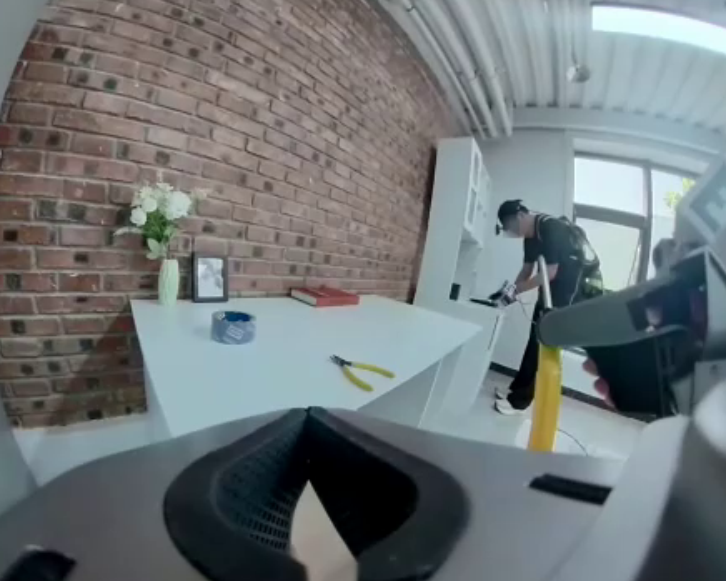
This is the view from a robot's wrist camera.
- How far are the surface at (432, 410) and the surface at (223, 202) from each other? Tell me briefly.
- Approximately 49.5 inches.
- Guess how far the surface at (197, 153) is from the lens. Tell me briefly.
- Around 22.2 inches.
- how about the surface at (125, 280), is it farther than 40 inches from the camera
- No.
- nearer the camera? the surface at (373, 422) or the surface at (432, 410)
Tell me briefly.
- the surface at (373, 422)
